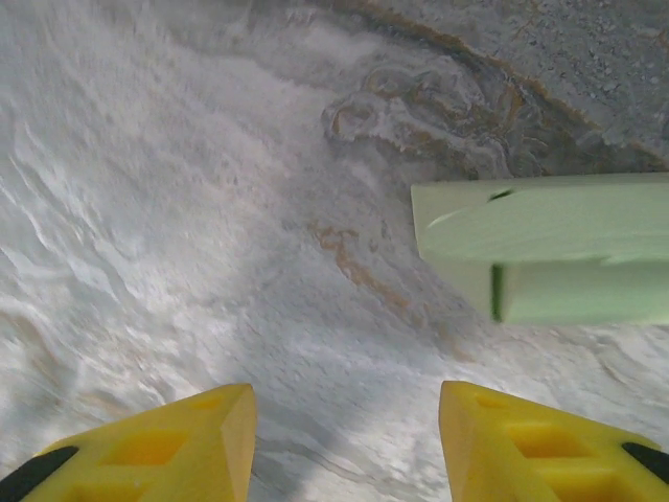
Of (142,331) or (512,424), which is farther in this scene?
(142,331)

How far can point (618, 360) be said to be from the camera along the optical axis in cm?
24.2

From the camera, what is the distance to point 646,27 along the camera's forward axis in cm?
20.2

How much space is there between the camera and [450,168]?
216 mm

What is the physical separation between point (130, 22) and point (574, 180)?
0.759ft

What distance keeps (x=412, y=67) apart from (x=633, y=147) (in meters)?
0.125

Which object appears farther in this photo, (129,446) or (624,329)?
(624,329)

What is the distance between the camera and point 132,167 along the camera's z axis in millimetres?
214

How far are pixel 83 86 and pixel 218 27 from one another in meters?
0.075

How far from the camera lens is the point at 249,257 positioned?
22.5cm

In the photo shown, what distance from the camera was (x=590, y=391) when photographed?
24.6cm

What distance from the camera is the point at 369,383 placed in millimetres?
243

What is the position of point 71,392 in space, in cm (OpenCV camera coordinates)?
(-16.0, 8.4, 24.2)

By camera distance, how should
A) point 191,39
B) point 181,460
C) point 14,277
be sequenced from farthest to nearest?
point 14,277, point 191,39, point 181,460

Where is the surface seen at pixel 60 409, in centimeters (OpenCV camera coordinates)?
(-16.9, 9.5, 24.5)

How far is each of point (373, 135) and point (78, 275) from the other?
179mm

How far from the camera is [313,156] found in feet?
0.702
